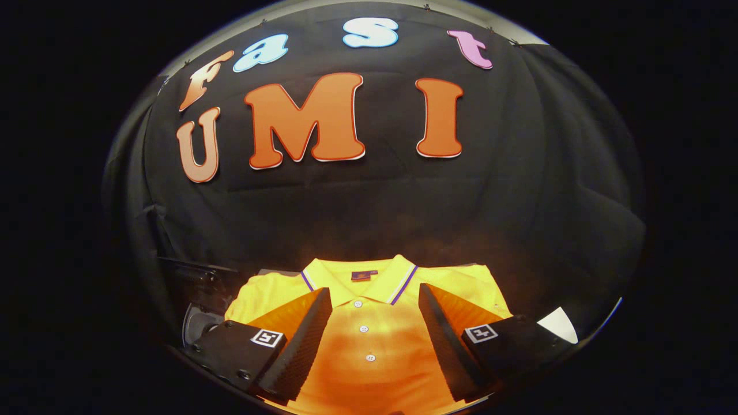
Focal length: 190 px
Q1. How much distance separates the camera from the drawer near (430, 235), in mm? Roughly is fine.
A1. I'd need a view that shows the drawer, and this one doesn't.

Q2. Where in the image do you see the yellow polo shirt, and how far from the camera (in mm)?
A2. (369, 323), 197mm

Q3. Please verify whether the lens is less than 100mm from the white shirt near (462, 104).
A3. The camera can't see the white shirt from here.

